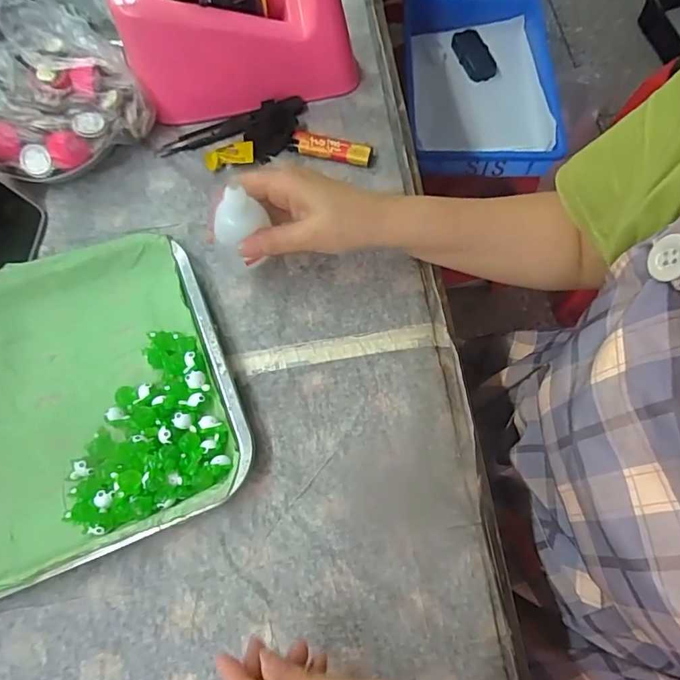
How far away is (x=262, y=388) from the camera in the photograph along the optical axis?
15.34 inches

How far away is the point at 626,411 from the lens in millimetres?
252

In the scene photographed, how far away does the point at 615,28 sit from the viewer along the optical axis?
149.4 centimetres

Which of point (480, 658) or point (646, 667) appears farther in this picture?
point (646, 667)

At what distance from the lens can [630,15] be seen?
4.891 ft

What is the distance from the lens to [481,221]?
39.1 centimetres

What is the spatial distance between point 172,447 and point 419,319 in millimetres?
219

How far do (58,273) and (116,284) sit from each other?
0.149 ft

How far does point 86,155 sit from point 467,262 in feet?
1.126

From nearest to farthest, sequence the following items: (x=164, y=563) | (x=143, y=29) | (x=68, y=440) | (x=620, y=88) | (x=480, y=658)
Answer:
(x=480, y=658), (x=164, y=563), (x=68, y=440), (x=143, y=29), (x=620, y=88)

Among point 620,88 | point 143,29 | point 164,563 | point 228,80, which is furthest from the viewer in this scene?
point 620,88

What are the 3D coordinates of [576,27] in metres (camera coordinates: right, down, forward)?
(0.712, -0.930, 1.505)

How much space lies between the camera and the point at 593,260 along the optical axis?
1.295ft

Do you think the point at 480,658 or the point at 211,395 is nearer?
the point at 480,658

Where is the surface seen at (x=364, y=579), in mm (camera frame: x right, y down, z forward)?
(18, 170, 327)

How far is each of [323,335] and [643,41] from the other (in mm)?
1656

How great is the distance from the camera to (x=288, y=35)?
450 millimetres

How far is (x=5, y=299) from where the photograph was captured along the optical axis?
41.5 centimetres

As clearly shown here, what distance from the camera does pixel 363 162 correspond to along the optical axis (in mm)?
465

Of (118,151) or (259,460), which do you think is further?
(118,151)

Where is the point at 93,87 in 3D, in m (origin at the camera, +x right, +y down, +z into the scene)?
(-0.216, -0.220, 0.462)

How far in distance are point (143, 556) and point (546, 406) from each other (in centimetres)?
30.9

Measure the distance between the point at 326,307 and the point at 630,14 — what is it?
1677mm
